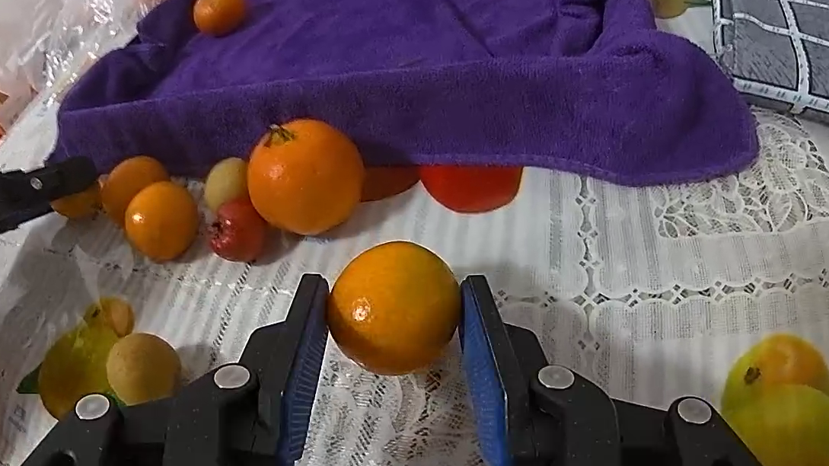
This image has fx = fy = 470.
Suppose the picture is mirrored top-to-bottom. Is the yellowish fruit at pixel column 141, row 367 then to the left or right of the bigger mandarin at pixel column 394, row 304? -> left
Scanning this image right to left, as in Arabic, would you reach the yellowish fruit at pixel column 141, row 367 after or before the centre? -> after
